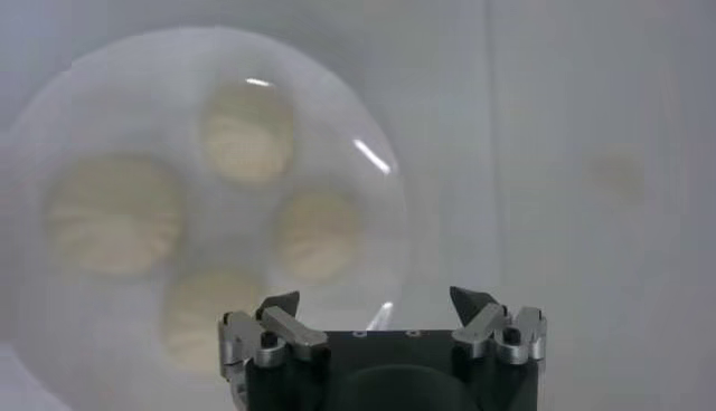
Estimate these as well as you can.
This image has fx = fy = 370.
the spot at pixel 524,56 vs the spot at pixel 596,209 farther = spot at pixel 524,56
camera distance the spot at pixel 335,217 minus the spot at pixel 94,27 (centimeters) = 8.9
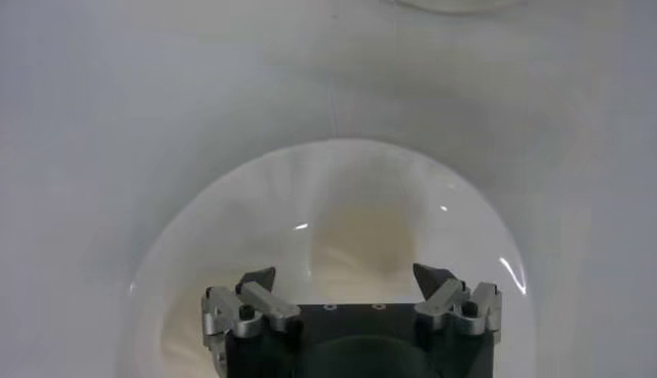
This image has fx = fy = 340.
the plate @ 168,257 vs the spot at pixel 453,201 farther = spot at pixel 453,201
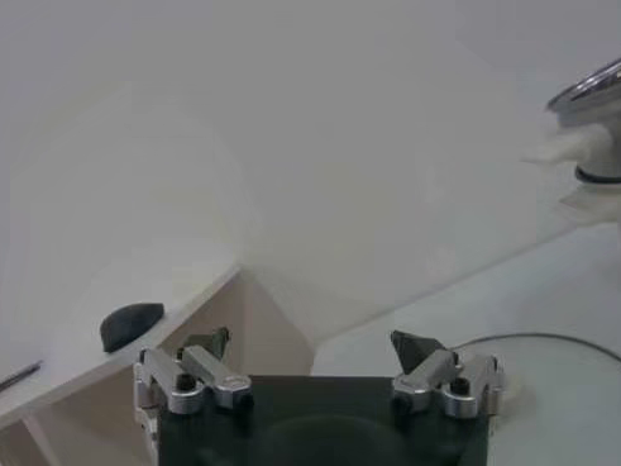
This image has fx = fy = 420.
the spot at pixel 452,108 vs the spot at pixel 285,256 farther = spot at pixel 285,256
